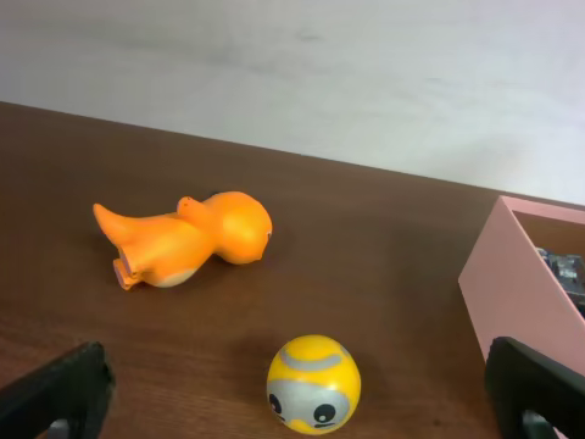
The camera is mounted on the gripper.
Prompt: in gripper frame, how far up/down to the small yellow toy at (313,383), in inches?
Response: Shift 4 in down.

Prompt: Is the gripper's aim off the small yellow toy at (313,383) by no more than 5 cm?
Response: No

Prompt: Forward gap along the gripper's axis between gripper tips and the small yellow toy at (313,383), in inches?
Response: About 3 in, forward only.

